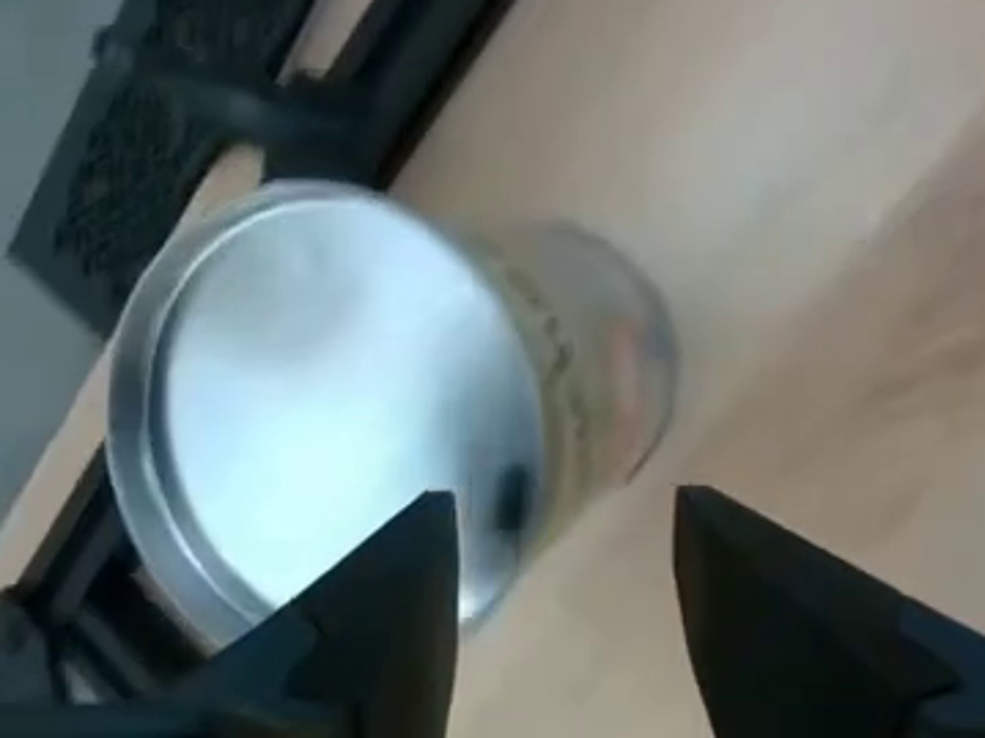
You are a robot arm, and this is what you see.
Horizontally, the silver-topped can at pixel 371,355 is offset from the gripper to the left.
